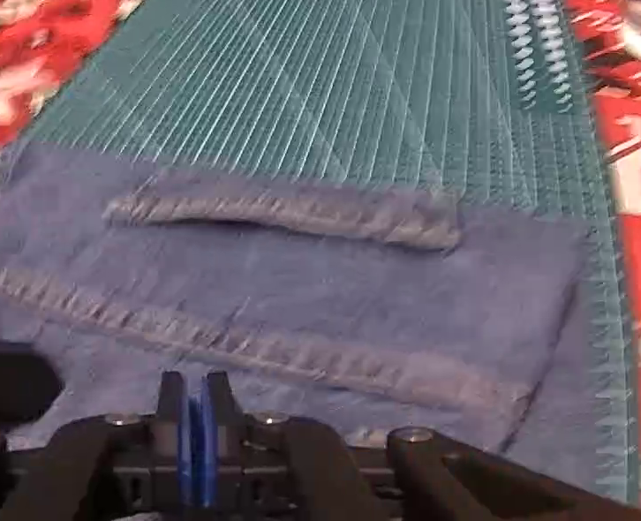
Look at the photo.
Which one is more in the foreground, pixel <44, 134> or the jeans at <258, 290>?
Should be the jeans at <258, 290>.
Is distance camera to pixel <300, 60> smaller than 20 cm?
no
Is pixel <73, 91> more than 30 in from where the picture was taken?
no
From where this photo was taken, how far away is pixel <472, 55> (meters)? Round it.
0.35 m or so.
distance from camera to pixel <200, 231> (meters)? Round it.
Pixel <200, 231> sits about 0.21 m away.
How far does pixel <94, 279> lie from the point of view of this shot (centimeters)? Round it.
Estimated at 20 cm.
